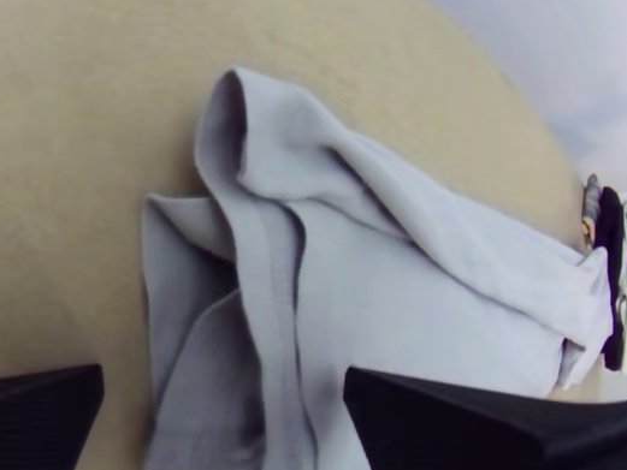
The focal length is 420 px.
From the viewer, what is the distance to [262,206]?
119mm

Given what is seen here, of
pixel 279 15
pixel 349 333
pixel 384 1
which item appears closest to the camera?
pixel 349 333

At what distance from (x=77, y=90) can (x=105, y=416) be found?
0.330 feet

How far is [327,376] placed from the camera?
126 mm

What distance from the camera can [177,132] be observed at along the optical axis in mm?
130

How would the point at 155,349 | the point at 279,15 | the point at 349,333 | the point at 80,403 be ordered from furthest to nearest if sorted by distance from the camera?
the point at 279,15 → the point at 349,333 → the point at 155,349 → the point at 80,403

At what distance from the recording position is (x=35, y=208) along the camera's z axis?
9.6 centimetres

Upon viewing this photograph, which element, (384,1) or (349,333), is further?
(384,1)

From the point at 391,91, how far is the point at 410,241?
10.0cm

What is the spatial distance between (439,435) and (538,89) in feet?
2.123

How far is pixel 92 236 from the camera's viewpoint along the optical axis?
106 mm

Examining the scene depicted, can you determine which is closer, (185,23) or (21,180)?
(21,180)

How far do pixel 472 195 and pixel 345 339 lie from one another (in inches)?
7.13

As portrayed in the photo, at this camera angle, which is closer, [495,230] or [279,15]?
[279,15]

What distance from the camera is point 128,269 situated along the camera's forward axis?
112mm

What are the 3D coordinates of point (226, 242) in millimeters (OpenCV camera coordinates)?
(-25, 2, 116)

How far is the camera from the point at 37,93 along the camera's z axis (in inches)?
3.89

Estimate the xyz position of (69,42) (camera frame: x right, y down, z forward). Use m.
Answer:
(-0.074, -0.065, 0.107)

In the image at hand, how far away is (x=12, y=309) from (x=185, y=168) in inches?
2.77

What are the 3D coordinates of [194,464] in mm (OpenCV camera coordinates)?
(-32, 67, 103)

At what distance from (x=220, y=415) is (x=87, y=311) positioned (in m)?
0.049

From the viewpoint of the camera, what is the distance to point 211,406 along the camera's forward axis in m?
0.109

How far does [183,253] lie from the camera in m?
0.118
